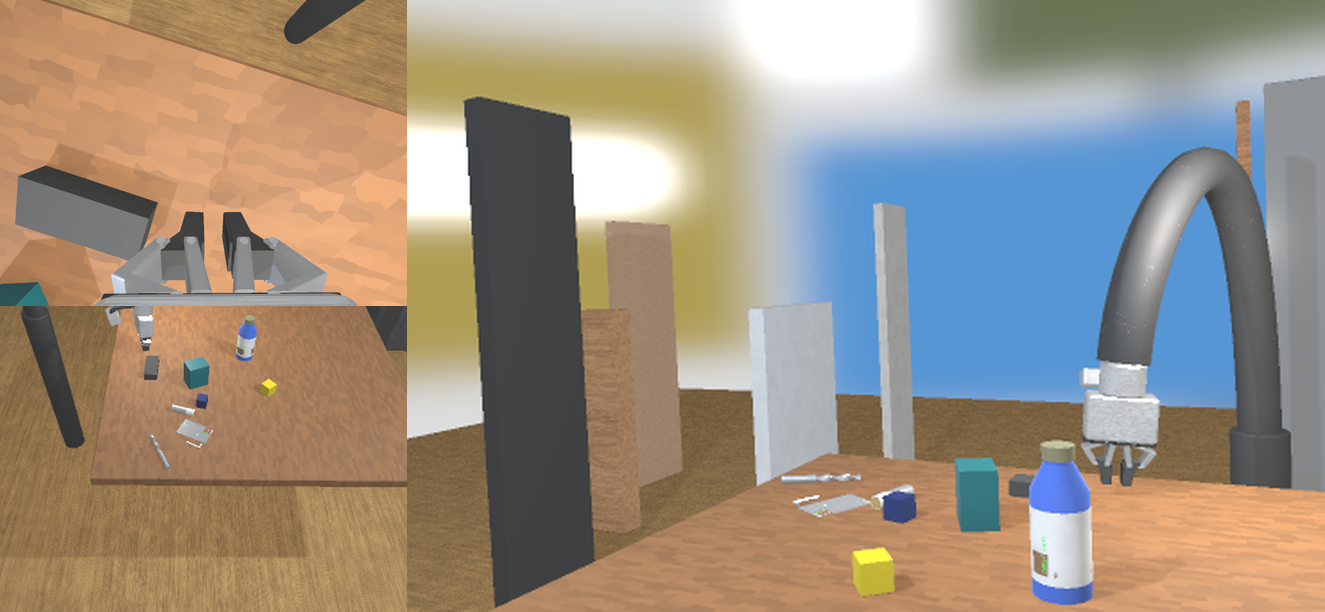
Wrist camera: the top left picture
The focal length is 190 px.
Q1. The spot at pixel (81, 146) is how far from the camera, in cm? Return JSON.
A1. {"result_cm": 13.7}

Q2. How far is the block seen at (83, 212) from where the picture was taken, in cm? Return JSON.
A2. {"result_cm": 12.7}

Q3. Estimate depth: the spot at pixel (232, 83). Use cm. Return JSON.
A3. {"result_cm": 12.0}

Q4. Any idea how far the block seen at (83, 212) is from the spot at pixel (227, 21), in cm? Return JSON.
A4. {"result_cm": 75.6}

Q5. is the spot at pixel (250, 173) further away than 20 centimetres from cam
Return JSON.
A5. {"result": false}

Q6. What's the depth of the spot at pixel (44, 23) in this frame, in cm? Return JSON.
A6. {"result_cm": 11.8}

